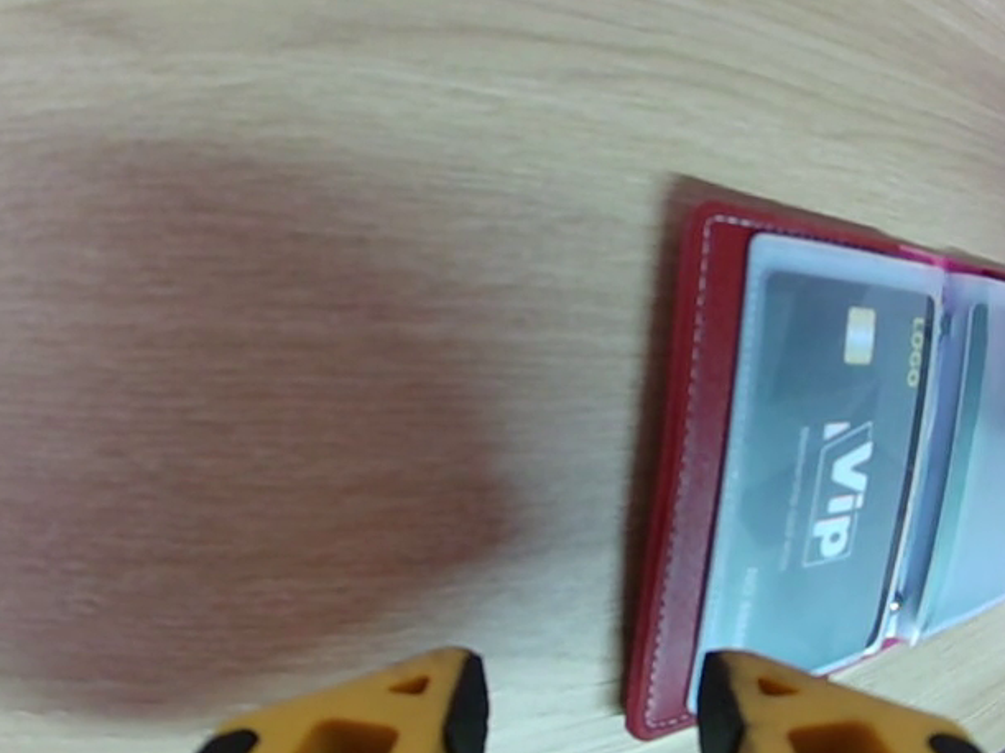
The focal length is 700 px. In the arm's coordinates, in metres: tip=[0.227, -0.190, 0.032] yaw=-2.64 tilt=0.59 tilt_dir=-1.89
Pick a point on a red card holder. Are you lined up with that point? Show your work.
Red card holder: at (722, 227)
Going straight down, the gripper lands at: (525, 603)
Gap right in the image ≈ 0.032 m
Gap up in the image ≈ 0.065 m
Image right, in the arm's axes = (cos(yaw), sin(yaw)) = (cos(-2.64), sin(-2.64)) = (-0.877, -0.481)
Image up, in the arm's axes = (-sin(yaw), cos(yaw)) = (0.481, -0.877)
Move = gap right · image right + gap up · image up = 0.032 · (-0.877, -0.481) + 0.065 · (0.481, -0.877) = (0.003, -0.072) m
Target = tip + move = (0.227, -0.190) + (0.003, -0.072) = (0.230, -0.262) m
Length of the move = √(0.003² + (-0.072)²) = 0.072 m
Lined up (within 0.02 m)? 0.072 ≥ 0.02, so no
